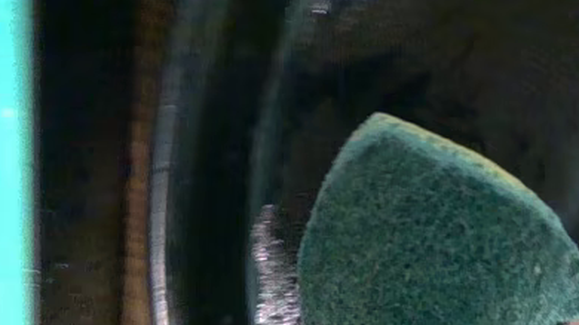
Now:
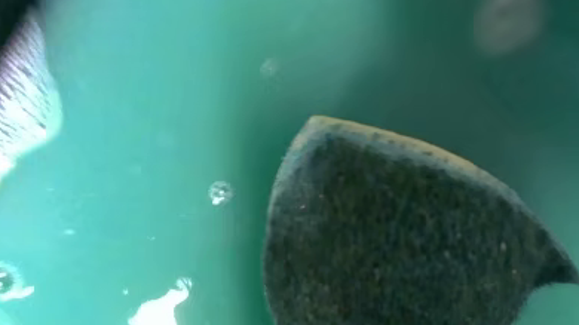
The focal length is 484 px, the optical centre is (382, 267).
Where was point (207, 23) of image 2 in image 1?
out of view
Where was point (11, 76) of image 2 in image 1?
out of view
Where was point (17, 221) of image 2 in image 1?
out of view
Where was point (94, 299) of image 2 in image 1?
out of view
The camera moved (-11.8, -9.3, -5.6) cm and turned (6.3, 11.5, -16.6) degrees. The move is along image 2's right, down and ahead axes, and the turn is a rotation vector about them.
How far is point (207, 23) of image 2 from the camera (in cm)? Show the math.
Match in image 1: out of view, so can't triangulate
Estimated depth ≈ 10.6 cm
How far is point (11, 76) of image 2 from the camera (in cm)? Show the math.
Match in image 1: out of view, so can't triangulate
Estimated depth ≈ 9.9 cm
